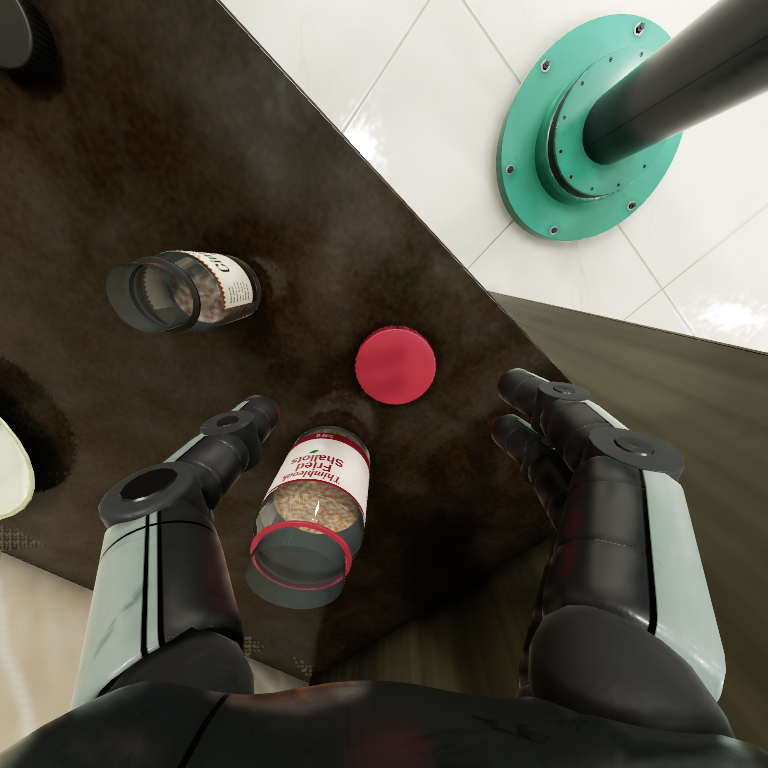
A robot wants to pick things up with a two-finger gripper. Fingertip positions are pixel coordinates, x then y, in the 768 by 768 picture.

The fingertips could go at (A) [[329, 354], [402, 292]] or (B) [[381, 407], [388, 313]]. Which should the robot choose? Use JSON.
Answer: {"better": "B", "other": "slips"}

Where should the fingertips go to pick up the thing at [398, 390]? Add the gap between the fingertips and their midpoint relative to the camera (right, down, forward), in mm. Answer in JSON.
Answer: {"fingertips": [[344, 367], [446, 360]], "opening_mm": 87, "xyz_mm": [10, -17, 232]}

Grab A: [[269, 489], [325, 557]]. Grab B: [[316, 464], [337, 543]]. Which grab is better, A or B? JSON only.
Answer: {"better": "A", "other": "finger_hits_object"}

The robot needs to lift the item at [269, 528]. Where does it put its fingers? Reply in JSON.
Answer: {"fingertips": [[253, 507], [368, 535]]}

